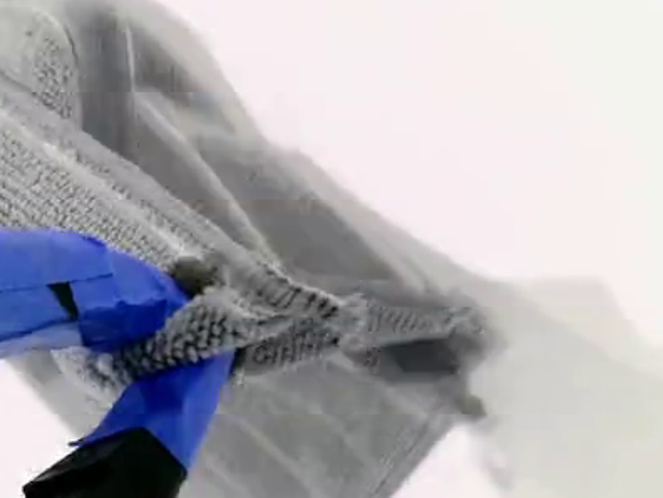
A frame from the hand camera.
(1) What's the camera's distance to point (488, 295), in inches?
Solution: 7.9
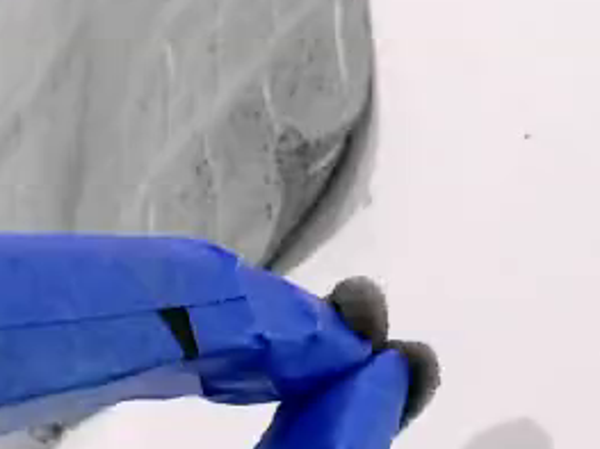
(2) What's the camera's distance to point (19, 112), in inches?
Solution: 16.3
